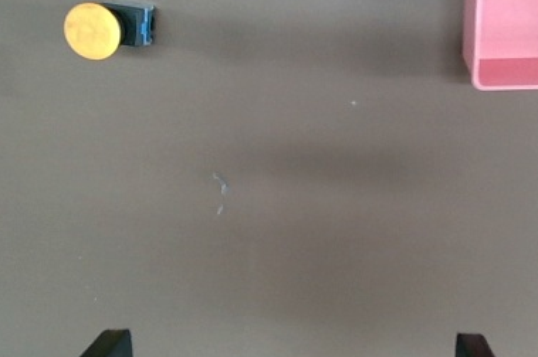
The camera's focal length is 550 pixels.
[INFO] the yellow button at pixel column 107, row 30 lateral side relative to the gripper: Left.
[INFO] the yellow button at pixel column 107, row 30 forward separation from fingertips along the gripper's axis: 231 millimeters.
